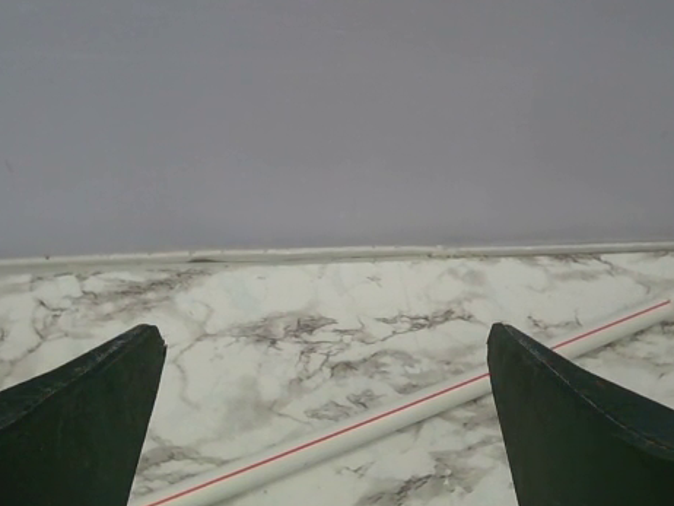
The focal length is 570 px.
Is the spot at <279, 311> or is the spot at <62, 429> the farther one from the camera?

The spot at <279, 311>.

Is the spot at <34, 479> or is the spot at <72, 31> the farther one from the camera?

The spot at <72, 31>.

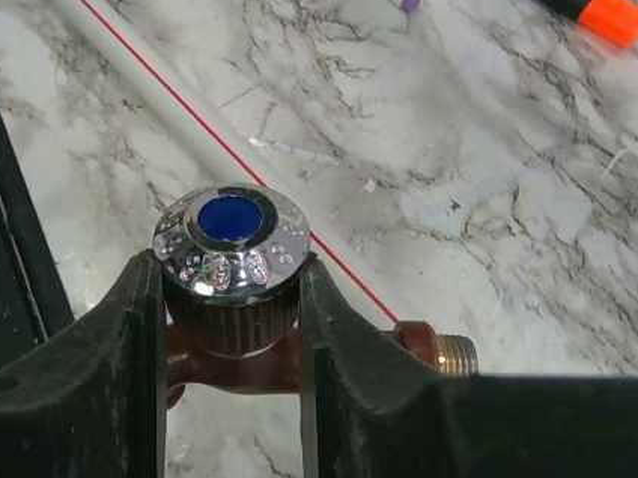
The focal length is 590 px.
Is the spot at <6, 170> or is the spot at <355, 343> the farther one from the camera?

The spot at <6, 170>.

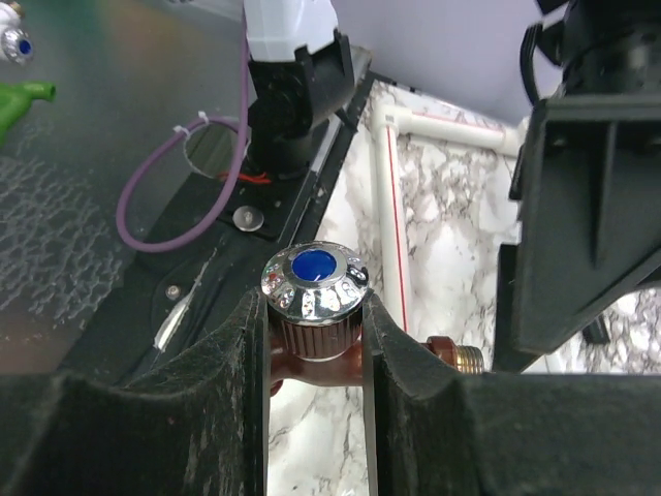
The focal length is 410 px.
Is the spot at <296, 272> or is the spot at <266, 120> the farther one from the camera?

The spot at <266, 120>.

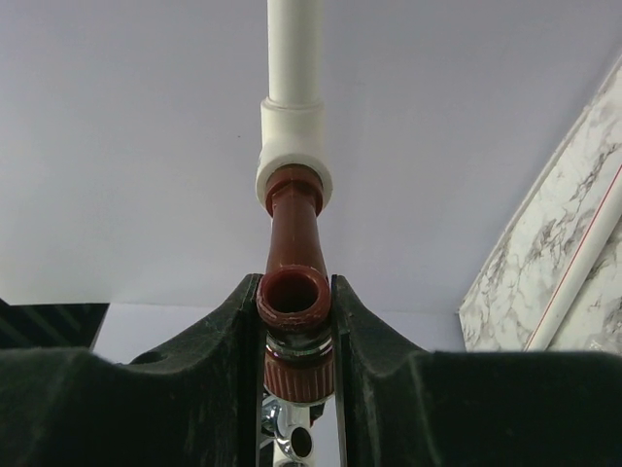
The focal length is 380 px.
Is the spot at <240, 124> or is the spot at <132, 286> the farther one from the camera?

The spot at <132, 286>.

